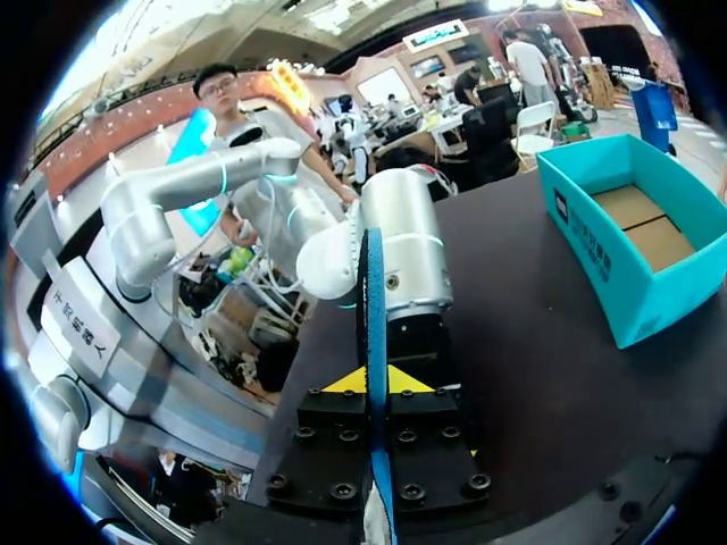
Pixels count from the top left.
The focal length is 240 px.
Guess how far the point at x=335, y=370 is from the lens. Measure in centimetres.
45.2 centimetres.
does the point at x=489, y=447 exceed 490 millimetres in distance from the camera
No.
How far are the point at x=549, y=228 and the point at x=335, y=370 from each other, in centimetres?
53.0 centimetres.
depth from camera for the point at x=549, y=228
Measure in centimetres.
39.8 centimetres.
